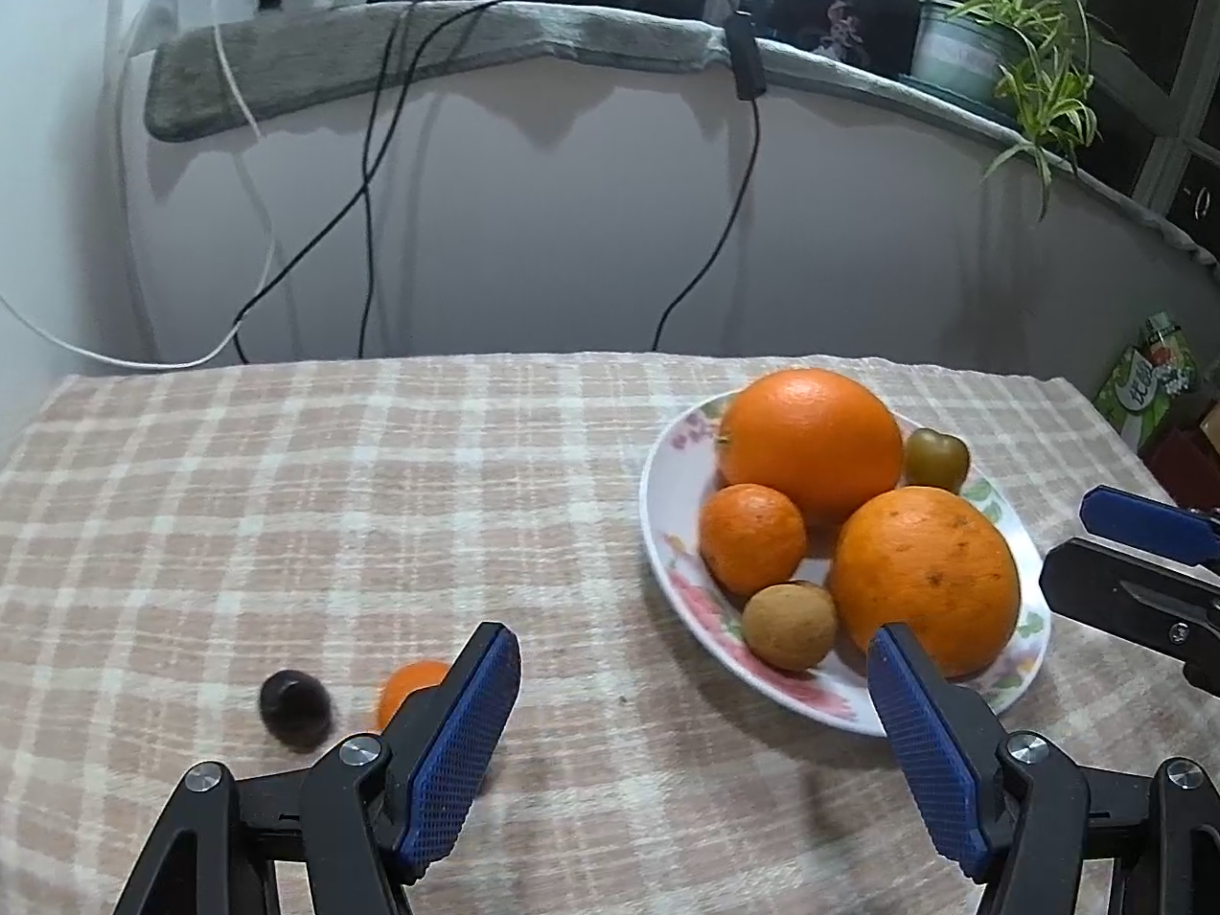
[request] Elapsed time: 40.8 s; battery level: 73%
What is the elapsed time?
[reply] 40.8 s
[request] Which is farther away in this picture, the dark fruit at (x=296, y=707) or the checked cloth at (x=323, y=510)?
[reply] The checked cloth.
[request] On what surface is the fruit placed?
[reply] A table covered with a checked cloth.
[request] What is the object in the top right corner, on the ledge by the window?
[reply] A potted plant.
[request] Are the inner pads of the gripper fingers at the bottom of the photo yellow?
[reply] No, they are blue.
